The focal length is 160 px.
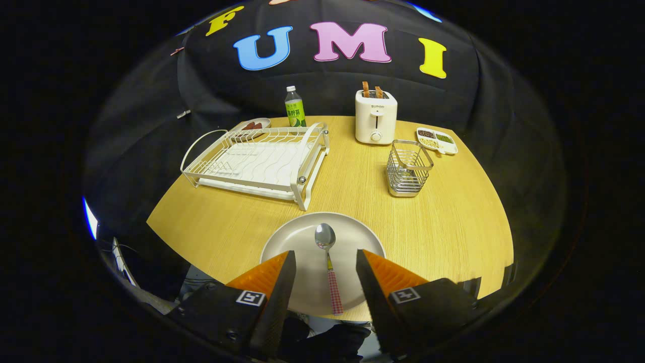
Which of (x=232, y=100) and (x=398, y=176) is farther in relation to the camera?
(x=232, y=100)

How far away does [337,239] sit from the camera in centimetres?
26.8

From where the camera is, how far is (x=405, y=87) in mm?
576

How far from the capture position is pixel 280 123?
67.5 centimetres

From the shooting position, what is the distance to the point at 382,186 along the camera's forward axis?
359mm

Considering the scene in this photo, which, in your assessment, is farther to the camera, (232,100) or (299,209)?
(232,100)

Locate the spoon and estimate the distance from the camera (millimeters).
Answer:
(328,262), 229 millimeters

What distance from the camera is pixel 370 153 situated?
45.9cm

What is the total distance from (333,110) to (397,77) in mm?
382

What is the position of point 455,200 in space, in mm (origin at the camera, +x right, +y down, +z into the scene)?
(303, 33, 302)

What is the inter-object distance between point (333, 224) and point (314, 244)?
52 millimetres

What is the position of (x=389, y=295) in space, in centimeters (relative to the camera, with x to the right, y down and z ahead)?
(3.4, 6.6, 6.6)

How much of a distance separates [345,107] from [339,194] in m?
0.595

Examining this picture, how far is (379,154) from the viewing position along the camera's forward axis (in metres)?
0.452

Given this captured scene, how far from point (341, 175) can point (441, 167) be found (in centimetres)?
29.5

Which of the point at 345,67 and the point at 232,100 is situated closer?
the point at 345,67

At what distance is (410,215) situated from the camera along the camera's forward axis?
294 mm

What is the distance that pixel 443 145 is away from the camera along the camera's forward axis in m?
0.449
